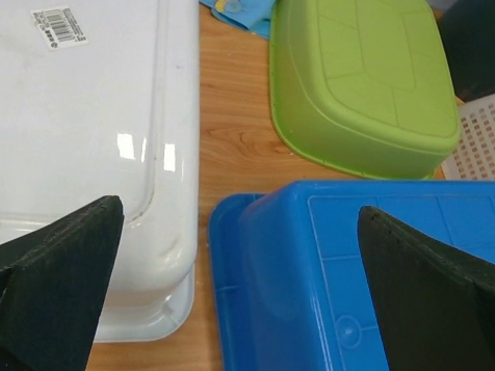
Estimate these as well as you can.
**Question:** If we only count the gripper's forward direction, how far is the blue container @ x=236, y=220 from the fingertips? (in cm)
**Answer:** 13.6

**Question:** Exercise: find the lateral displacement from the fingertips to the blue container @ x=236, y=220. (in cm)
**Answer:** left: 0.6

